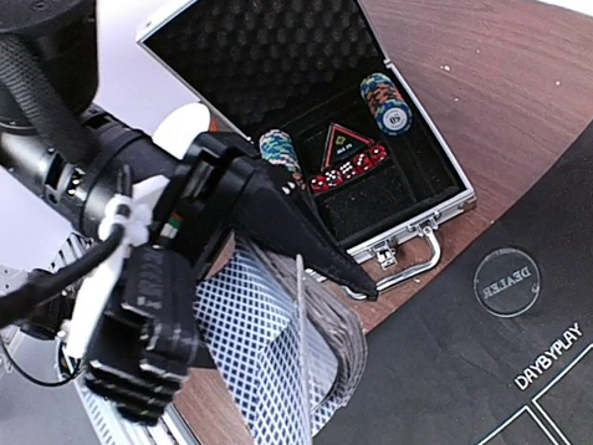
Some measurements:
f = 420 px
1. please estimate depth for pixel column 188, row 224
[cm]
16.3 cm.
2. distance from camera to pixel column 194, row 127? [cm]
60.1 cm.
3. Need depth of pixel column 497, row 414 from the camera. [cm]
29.8 cm.
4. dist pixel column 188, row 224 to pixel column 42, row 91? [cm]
7.7 cm.
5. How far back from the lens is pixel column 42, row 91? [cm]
12.7 cm.
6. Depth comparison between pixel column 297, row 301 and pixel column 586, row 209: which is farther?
Pixel column 586, row 209.
